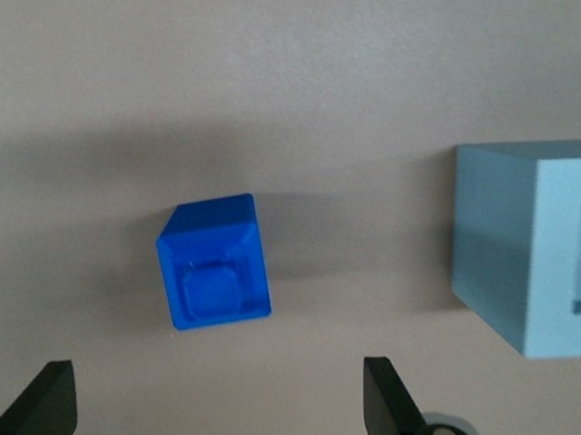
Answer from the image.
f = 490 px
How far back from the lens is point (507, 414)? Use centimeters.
32.5 cm.
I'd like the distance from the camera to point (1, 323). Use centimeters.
28.0 cm.
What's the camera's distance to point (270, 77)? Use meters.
0.262 m.
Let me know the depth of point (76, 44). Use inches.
9.7 in.
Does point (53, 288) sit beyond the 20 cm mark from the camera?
Yes.
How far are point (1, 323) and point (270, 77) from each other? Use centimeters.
21.4 cm.
